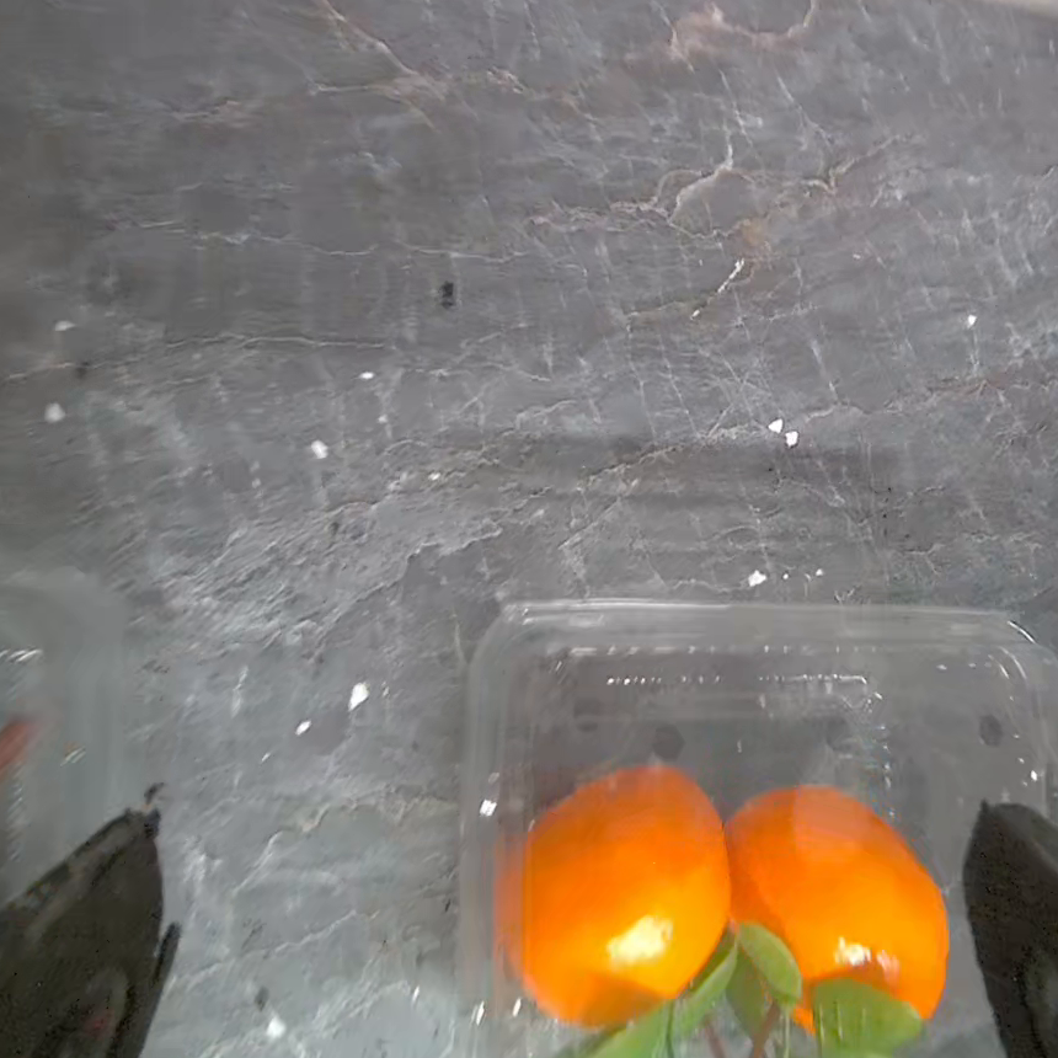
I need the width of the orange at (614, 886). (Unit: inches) 2.2 in
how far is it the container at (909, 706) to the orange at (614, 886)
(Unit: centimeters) 14.7 cm
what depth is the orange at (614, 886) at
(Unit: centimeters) 19.8 cm
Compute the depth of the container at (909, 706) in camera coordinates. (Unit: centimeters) 29.5 cm
